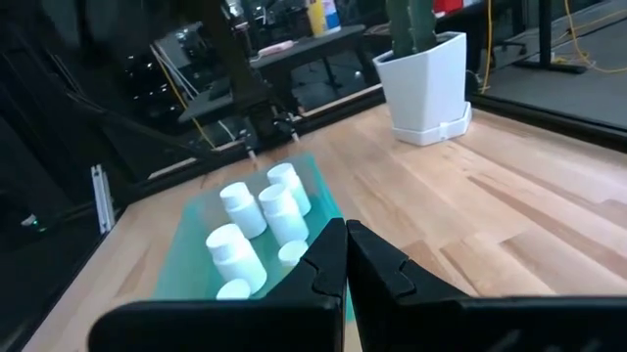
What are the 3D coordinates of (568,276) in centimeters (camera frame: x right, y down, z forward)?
(19.4, 7.8, 24.4)

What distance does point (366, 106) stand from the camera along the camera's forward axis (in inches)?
30.55

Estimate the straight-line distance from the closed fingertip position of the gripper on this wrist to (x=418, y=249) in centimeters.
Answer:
23.5

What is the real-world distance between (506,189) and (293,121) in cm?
53.3

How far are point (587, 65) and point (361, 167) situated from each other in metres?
3.348

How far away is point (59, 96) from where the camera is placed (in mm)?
620

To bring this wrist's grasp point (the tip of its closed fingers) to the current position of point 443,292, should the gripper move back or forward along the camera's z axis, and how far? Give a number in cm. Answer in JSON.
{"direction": "back", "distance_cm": 4.9}

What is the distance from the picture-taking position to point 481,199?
0.353 m

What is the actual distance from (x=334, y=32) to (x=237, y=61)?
789 mm

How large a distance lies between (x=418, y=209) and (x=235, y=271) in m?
0.217

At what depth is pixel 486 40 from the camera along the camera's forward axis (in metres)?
2.803

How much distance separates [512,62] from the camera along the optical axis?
3.335m

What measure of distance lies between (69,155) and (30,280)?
0.876 ft

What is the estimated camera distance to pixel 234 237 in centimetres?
31.7

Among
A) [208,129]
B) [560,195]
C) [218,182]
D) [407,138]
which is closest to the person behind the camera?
[560,195]

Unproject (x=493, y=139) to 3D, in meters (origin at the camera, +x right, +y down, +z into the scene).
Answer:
(0.253, -0.054, 0.458)

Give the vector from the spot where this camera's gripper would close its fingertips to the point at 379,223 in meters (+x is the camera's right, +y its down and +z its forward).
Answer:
(0.061, 0.037, 0.268)

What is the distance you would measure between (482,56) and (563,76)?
71.0 cm

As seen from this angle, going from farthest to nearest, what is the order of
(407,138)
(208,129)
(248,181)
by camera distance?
(208,129) → (407,138) → (248,181)

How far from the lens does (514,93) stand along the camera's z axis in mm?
2834

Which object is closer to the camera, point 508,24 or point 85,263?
point 85,263

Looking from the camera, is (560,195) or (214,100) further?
(214,100)

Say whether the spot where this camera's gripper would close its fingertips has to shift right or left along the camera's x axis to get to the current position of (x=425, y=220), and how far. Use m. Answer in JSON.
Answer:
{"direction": "right", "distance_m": 0.109}

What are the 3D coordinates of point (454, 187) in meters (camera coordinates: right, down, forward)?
(0.167, 0.014, 0.391)

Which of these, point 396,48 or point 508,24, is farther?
point 508,24

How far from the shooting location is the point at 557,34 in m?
3.398

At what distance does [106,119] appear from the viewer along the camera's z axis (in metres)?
0.657
